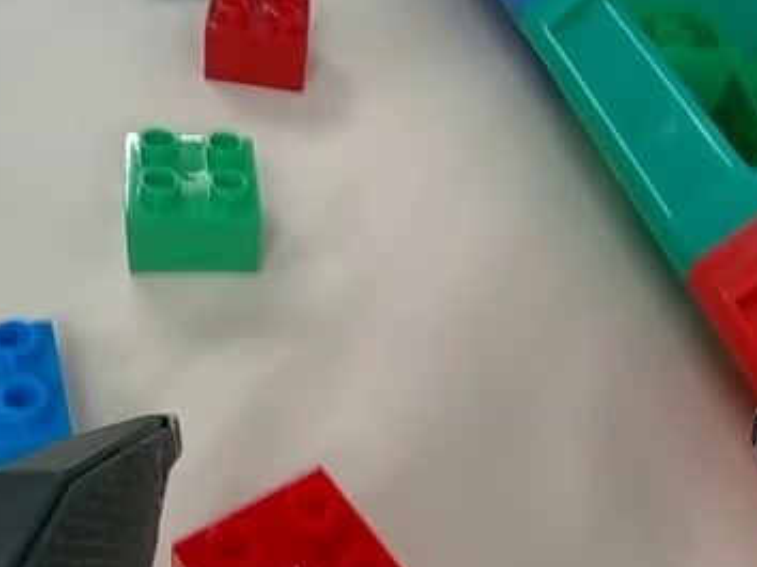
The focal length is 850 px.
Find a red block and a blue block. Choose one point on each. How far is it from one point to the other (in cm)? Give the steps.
Red block: pixel (257, 39), depth ≈ 26.4 cm
Blue block: pixel (24, 403), depth ≈ 16.8 cm
Gap in the image plane ≈ 11.4 cm
Depth gap = 26.4 − 16.8 = 9.6 cm
Straight-line distance = √(gap in the image plane² + depth gap²) = √(11.4² + 9.6²) = 14.9 cm
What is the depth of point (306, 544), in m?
0.15
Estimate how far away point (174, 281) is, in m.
0.22
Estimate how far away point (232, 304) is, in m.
0.22
